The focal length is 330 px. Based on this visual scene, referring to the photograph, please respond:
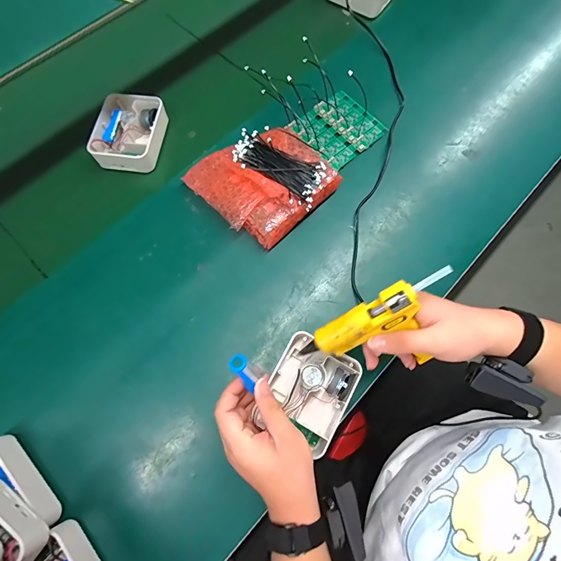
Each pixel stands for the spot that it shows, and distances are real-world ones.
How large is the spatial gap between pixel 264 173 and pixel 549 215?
139.1 cm

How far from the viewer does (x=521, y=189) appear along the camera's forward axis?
0.561 m

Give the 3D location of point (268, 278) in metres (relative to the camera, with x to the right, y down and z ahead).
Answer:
(-0.018, -0.002, 0.495)

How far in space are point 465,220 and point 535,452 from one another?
0.349m

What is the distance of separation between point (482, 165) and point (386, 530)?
1.859 ft

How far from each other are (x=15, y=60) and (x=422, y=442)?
1027 mm

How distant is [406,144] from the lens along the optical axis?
569mm

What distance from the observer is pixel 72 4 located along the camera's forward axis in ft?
2.172

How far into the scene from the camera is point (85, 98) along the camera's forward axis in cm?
73.5

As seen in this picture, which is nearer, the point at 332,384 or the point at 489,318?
the point at 489,318

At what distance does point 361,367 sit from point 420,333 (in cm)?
10.1

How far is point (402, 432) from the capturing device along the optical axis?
558 mm

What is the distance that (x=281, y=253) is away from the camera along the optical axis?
0.511m

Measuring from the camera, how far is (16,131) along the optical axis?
68.7cm

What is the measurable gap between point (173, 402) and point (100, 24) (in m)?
0.768

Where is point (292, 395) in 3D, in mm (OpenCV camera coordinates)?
(15, 144, 413)

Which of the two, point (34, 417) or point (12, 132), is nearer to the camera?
point (34, 417)

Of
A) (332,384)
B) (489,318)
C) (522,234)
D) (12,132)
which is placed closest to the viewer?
(489,318)

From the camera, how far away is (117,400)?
44.3 cm

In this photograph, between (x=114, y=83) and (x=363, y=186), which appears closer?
(x=363, y=186)

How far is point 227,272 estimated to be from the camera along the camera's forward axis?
1.633 ft

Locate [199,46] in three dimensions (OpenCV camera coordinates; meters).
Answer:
(-0.160, -0.465, 0.654)

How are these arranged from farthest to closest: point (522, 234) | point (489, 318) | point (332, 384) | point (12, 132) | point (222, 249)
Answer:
1. point (522, 234)
2. point (12, 132)
3. point (222, 249)
4. point (332, 384)
5. point (489, 318)
